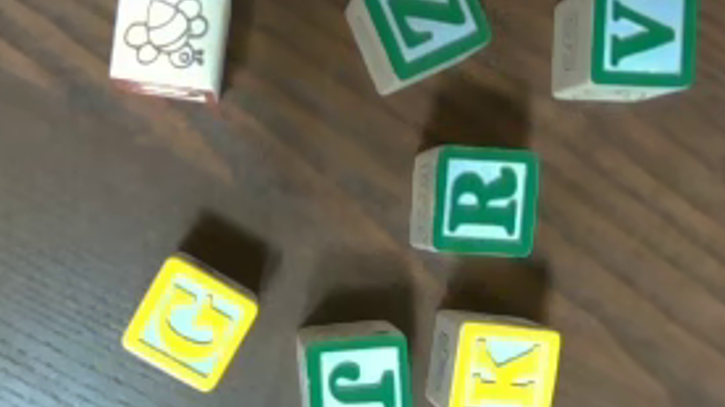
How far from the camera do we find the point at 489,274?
0.926 ft

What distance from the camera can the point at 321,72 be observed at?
27.5 cm

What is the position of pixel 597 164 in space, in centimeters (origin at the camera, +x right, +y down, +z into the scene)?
(7.4, -1.2, 28.8)

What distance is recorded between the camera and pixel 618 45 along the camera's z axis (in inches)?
10.11

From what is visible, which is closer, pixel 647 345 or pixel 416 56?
pixel 416 56

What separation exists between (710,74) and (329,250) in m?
0.134

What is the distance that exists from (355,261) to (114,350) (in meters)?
0.083

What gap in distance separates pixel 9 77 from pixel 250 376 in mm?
121

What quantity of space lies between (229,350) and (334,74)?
9.4cm

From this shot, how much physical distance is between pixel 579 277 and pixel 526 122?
0.053 meters

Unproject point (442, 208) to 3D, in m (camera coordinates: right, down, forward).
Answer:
(0.022, 0.002, 0.250)

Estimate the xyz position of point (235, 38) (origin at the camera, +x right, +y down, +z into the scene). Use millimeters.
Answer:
(-41, -51, 271)

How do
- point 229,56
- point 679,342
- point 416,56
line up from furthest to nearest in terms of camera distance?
point 679,342 > point 229,56 > point 416,56

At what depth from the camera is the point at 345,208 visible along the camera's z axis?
276 mm

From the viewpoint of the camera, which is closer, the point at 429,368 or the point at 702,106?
the point at 429,368

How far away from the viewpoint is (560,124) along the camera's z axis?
28.6cm

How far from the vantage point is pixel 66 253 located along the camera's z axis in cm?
26.2

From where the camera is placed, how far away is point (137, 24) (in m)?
0.237

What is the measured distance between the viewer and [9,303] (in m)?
0.259

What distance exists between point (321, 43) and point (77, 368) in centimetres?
12.9

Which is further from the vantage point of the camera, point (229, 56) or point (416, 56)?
point (229, 56)

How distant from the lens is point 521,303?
28.4cm

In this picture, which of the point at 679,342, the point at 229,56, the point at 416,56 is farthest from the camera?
the point at 679,342
